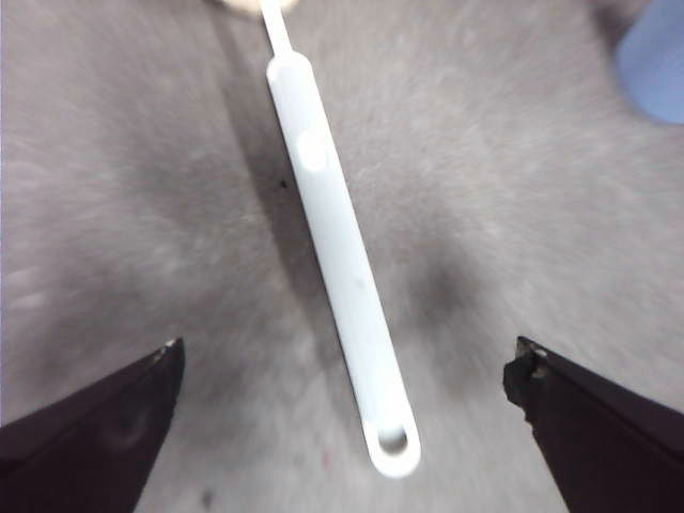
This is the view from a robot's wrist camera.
Camera-to-spot at (189, 382) range? Give it in millimetres. Answer in JSON.
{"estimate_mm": 185}
How far from the camera would you say the spot at (145, 323) is? Give it in millimetres. Answer in JSON.
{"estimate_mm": 189}
When you look at this photo, can you tell me which of the two, the spot at (382, 431) or the spot at (633, 350), is positioned farther away from the camera that took it? Answer in JSON.
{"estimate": "spot at (633, 350)"}
Distance of the spot at (145, 323) relative to the spot at (397, 451)? Give it in millimetres. Answer in JSON.
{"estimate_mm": 109}
What's the camera's distance to the spot at (492, 20)? Give it in millimetres. Answer in JSON.
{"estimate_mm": 257}
